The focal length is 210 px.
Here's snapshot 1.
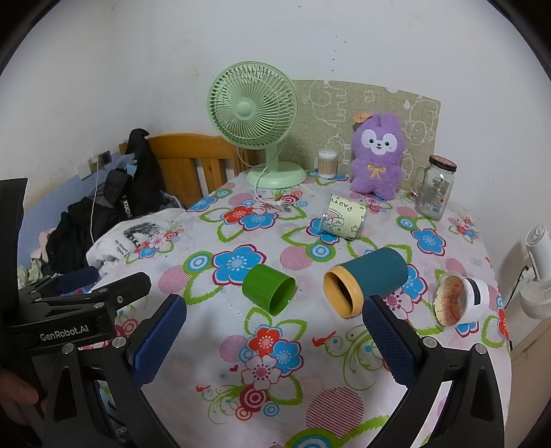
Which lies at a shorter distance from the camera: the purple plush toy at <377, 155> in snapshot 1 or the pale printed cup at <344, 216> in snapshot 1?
The pale printed cup
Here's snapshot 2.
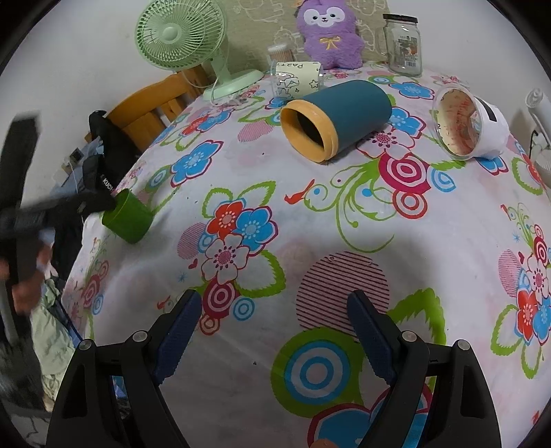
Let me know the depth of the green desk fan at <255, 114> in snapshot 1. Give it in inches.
15.5 inches
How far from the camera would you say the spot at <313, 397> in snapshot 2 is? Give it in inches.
3.6 inches
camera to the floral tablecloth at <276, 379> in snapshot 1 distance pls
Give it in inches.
7.3 inches
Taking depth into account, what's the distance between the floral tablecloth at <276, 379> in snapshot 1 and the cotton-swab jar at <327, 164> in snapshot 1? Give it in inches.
20.8 inches
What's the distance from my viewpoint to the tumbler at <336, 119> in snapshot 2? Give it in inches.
5.8 inches
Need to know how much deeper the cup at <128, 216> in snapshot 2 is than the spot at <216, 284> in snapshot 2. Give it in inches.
1.5 inches
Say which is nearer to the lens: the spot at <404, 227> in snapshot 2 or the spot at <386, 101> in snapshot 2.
The spot at <404, 227> in snapshot 2
